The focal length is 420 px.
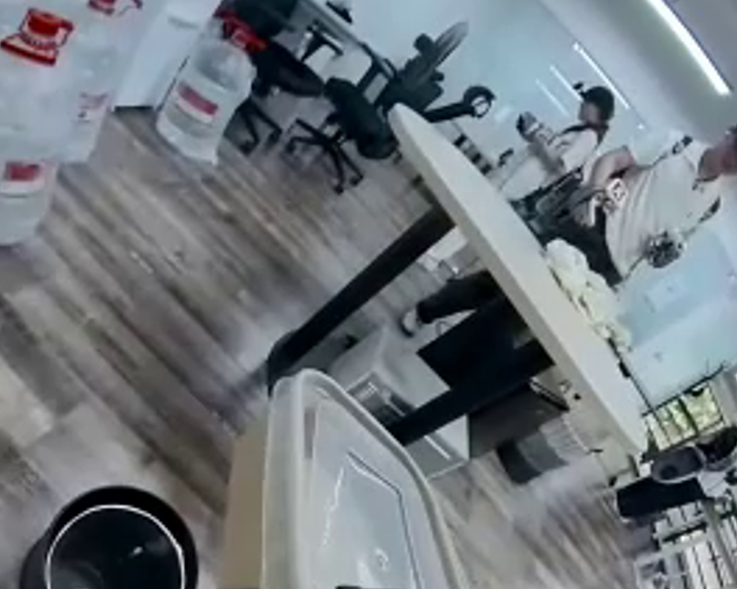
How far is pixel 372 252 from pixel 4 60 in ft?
7.14

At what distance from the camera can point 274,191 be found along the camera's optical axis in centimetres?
225.0

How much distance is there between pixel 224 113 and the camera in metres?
1.82

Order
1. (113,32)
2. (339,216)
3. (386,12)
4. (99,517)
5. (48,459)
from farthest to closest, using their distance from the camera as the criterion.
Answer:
(386,12) → (339,216) → (113,32) → (48,459) → (99,517)

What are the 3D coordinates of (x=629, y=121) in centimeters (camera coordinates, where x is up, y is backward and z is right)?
(226.8, -512.0, 329.4)

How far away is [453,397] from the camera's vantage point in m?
1.08

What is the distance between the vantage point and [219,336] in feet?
4.10

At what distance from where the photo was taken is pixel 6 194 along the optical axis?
0.80 metres

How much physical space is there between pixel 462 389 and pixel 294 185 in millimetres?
1802

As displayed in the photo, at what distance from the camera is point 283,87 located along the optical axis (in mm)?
2174

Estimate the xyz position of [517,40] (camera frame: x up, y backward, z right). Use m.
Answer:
(3.206, -5.141, 1.894)

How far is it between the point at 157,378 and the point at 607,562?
3369 mm

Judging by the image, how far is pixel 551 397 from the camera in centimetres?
165.3

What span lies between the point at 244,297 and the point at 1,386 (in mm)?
871

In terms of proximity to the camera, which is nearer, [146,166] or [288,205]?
[146,166]

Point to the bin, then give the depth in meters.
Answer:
(110, 562), 0.581 meters

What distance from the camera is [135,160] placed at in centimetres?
153.8

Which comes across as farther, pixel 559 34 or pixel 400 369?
pixel 559 34

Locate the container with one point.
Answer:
(353, 512)
